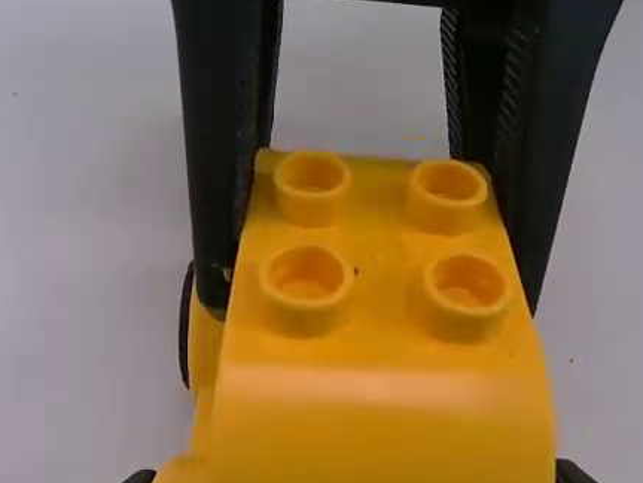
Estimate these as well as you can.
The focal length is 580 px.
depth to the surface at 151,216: 15.6 cm
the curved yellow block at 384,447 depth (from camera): 5.4 cm
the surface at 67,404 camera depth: 11.5 cm
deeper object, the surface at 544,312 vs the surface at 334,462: the surface at 544,312
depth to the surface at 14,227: 15.2 cm
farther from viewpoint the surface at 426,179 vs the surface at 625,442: the surface at 625,442
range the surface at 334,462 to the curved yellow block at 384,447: 0.5 cm
